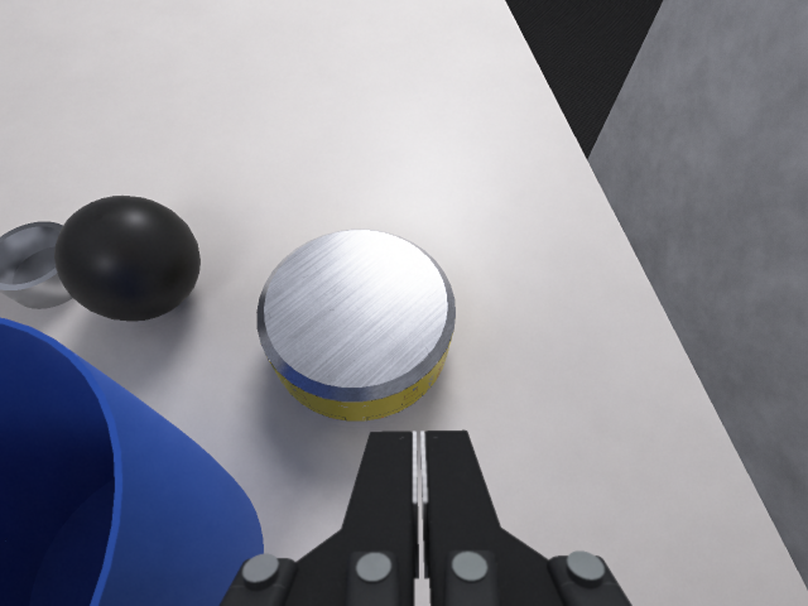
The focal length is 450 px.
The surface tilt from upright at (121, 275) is 37 deg.
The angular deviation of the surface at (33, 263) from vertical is 89 deg.
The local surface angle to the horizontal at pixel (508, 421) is 0 deg.
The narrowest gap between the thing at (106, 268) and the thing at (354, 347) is 3.6 cm.
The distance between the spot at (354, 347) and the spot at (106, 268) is 10.3 cm.
